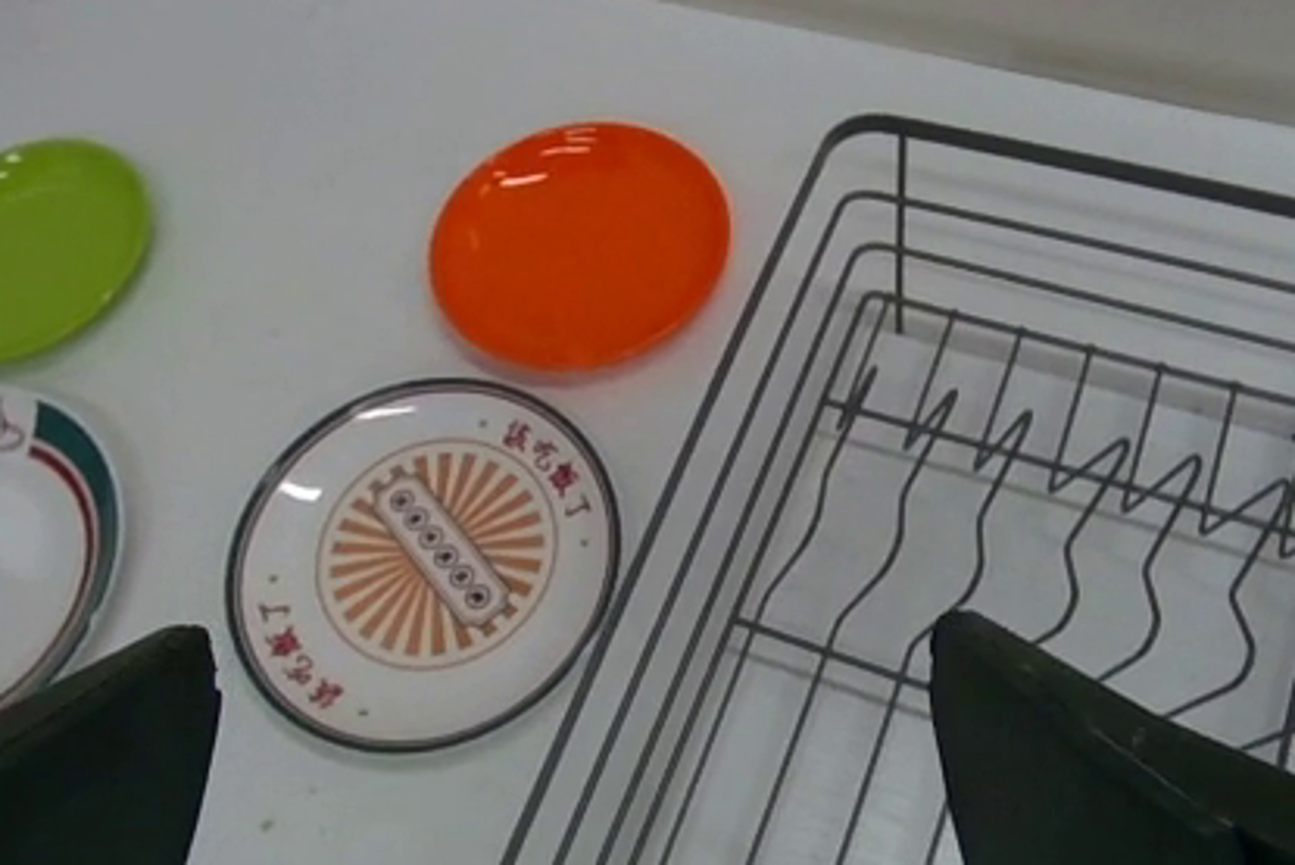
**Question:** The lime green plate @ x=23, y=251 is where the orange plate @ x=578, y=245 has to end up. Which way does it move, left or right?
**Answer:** Left

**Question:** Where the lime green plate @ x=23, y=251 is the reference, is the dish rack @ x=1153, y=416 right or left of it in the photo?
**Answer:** Right

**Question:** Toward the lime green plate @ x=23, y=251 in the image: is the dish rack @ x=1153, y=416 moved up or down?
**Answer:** Up

